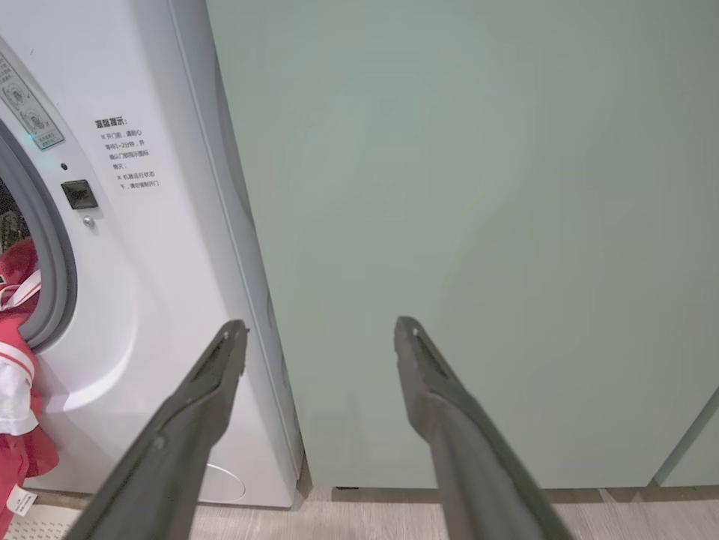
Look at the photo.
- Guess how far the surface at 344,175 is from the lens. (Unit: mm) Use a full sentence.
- From the lens, the surface at 344,175 is about 246 millimetres away.
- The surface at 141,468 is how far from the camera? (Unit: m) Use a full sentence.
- Measured from the camera, the surface at 141,468 is 0.056 metres away.
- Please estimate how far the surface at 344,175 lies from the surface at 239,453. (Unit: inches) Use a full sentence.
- Between the surface at 344,175 and the surface at 239,453, the distance is 14.1 inches.
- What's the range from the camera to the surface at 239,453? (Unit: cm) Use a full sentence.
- The camera is separated from the surface at 239,453 by 41.9 centimetres.
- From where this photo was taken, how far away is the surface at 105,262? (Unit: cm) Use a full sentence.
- The range from the camera to the surface at 105,262 is 29.4 centimetres.
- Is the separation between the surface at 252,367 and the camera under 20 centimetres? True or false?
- False
